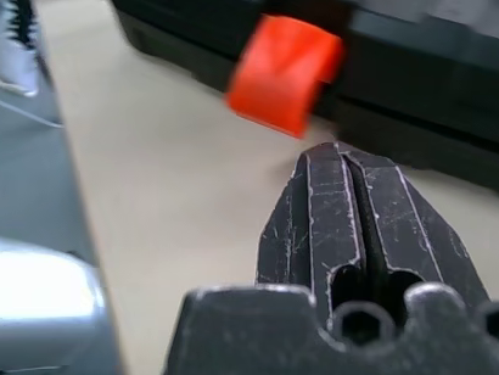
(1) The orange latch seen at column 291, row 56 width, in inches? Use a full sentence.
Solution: The span of the orange latch seen at column 291, row 56 from edge to edge is 1.1 in.
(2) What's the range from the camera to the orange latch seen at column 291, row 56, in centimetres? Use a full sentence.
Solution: Measured from the camera, the orange latch seen at column 291, row 56 is 16.0 cm away.
